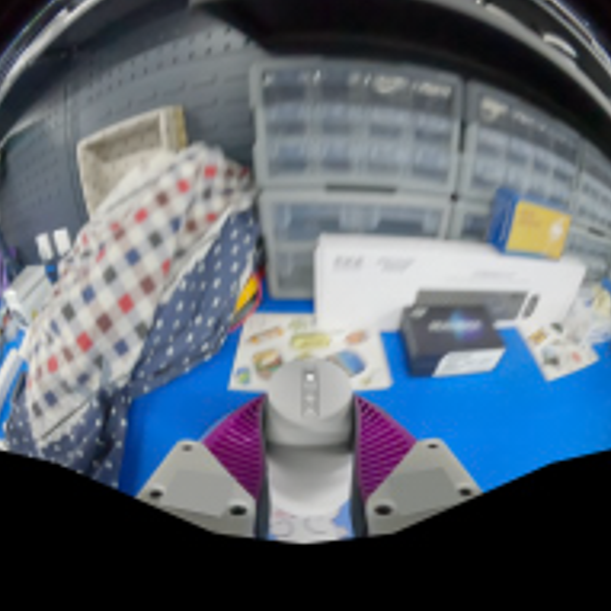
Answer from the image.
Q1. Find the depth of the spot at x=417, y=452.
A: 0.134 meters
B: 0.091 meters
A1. B

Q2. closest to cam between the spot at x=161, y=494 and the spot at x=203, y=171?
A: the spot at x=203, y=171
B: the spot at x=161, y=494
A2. B

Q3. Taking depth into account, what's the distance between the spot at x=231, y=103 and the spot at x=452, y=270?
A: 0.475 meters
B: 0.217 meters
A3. A

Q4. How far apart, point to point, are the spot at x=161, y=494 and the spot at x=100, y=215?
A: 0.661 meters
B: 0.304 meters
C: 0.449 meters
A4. C

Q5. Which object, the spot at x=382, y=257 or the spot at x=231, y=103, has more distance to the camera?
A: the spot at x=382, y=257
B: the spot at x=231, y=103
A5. B

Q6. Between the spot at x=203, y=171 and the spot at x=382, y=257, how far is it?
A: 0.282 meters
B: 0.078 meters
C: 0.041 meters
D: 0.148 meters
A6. A

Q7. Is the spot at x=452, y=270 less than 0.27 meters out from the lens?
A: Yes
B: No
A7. B

